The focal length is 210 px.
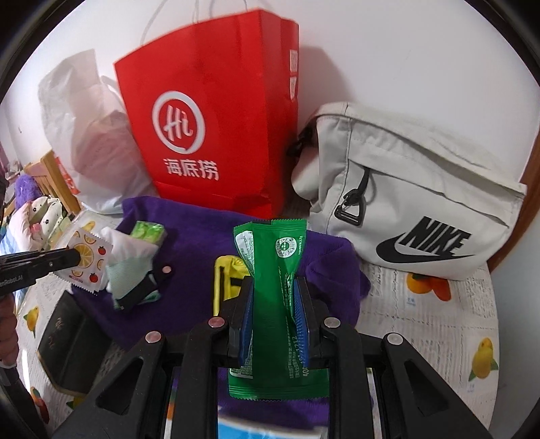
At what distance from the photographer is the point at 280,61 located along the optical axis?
6.47 inches

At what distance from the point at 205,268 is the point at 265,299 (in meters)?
0.161

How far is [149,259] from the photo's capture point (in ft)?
0.764

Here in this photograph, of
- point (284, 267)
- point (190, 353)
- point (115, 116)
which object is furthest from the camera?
point (115, 116)

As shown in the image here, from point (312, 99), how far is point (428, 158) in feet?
0.603

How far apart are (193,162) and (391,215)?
24.2 centimetres

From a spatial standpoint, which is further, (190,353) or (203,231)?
(203,231)

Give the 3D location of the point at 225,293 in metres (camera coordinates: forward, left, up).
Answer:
(0.179, 0.044, -0.058)

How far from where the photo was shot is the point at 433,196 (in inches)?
6.53

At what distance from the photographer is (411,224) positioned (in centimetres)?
18.5

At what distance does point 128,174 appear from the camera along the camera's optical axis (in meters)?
0.291

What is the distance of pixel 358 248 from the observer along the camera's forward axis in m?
0.233

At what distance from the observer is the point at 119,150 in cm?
26.4

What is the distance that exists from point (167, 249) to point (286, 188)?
0.628 feet

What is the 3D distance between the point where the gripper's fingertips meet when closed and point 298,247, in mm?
30

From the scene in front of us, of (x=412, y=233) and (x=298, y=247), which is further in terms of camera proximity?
(x=412, y=233)

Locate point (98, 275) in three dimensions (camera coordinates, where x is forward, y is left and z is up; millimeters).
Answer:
(198, 234, -61)

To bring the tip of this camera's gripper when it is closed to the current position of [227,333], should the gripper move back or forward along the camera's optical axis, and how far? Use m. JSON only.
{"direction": "back", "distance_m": 0.055}

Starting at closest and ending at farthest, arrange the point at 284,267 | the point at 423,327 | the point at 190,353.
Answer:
the point at 190,353 → the point at 284,267 → the point at 423,327

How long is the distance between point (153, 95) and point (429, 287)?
17.23 inches

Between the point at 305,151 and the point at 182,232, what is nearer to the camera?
the point at 305,151

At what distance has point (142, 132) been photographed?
0.232 metres

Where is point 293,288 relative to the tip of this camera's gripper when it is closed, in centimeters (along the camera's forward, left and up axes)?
(-1.4, -1.0, 0.3)

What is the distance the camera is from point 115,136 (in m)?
0.253

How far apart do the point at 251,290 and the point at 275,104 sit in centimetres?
18.3

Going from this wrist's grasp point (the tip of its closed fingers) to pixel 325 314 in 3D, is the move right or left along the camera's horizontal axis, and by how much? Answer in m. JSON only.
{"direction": "right", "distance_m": 0.022}

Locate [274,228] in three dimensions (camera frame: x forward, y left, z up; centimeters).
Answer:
(14.6, 0.0, 0.0)
